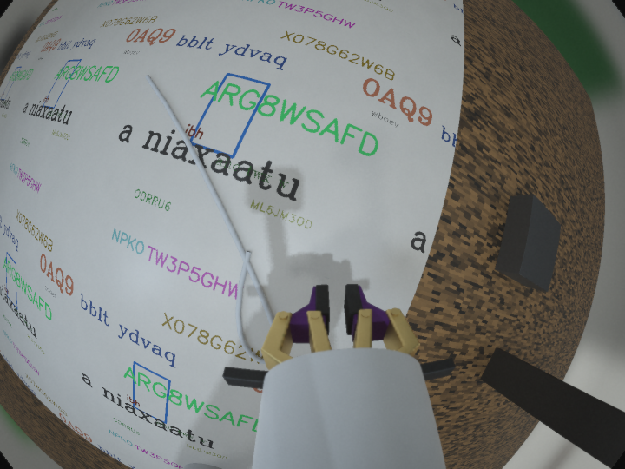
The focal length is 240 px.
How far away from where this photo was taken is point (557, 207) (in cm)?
129.6

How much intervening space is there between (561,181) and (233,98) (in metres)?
2.714

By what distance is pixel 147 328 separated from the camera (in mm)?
182

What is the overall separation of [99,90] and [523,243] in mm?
1715

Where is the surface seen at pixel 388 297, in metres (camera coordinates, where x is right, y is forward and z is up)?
(0.072, 0.212, -0.060)

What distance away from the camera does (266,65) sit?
0.627 ft

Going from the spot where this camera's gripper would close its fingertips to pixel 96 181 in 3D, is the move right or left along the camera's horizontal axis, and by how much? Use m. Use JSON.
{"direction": "left", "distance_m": 0.240}

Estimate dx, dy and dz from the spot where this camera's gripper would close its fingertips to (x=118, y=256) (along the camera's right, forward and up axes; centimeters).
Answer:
(-20.5, 4.4, 1.4)

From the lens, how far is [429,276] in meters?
1.102

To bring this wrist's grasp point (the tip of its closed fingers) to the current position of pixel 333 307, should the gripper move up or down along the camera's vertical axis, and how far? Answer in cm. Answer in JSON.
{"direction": "down", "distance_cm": 3.0}

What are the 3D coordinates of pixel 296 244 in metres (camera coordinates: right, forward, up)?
(-0.014, 0.199, -0.008)

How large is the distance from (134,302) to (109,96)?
0.765ft

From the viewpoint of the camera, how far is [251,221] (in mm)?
194

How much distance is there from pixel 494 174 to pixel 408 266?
1480 mm

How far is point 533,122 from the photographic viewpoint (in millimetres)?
1240

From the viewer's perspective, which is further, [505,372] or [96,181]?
[505,372]

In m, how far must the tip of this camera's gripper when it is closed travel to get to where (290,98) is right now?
0.177

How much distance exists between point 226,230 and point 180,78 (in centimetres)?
17.0

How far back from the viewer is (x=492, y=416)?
50.34 inches

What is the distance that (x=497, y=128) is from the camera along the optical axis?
1.165 m

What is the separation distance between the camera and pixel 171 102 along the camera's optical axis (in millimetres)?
180

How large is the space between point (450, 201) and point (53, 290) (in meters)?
1.445

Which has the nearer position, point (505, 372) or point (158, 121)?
point (158, 121)

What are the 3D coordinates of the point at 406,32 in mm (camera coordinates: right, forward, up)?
(122, 210, 262)
